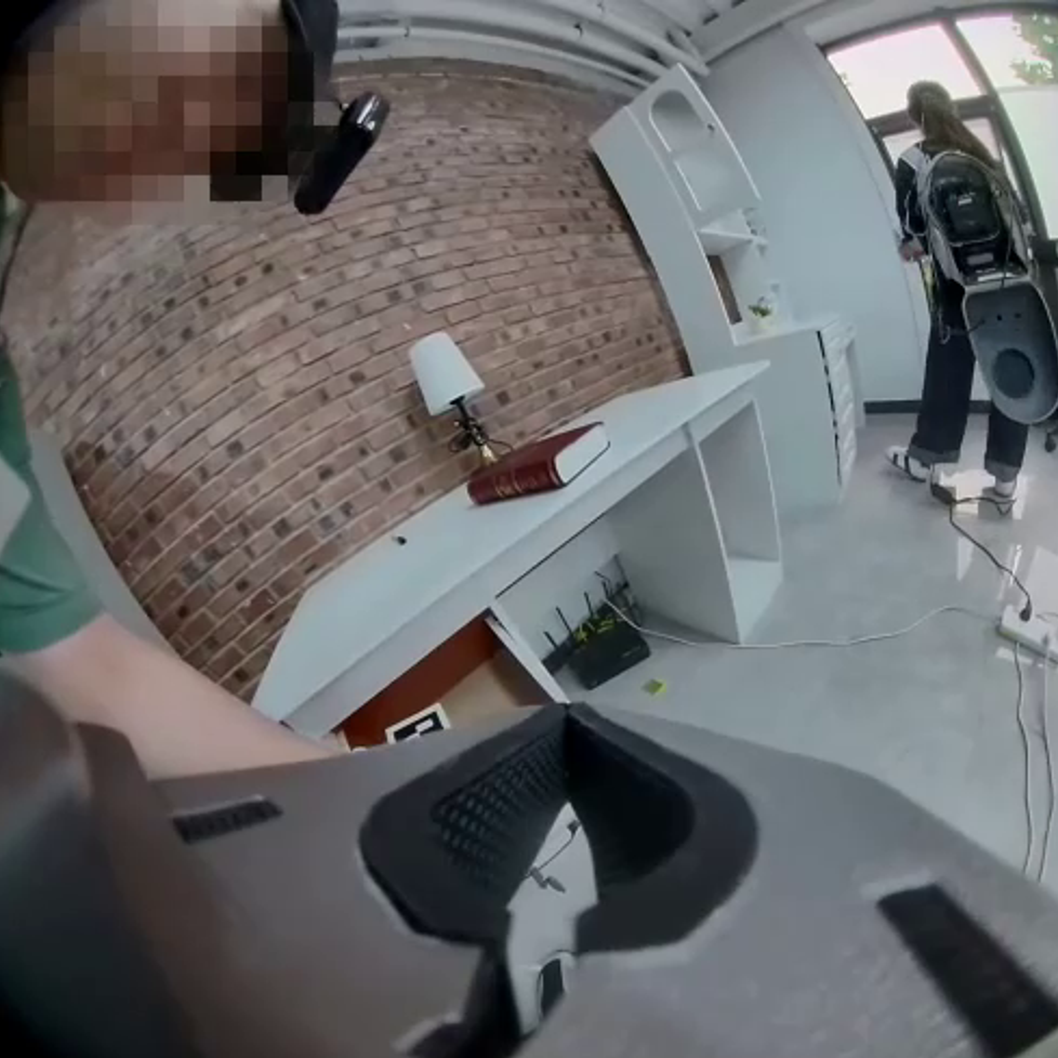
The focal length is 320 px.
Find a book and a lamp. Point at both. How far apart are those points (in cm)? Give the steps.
Book: pixel (539, 461), depth ≈ 44.7 cm
Lamp: pixel (442, 375), depth ≈ 70.8 cm
Difference across the image ≈ 39.5 cm
Depth difference = 70.8 − 44.7 = 26.1 cm
Straight-line distance = √(difference across the image² + depth difference²) = √(39.5² + 26.1²) = 47.3 cm
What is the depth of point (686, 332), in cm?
125.1
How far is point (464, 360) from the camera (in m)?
0.733
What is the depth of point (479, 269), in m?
0.836
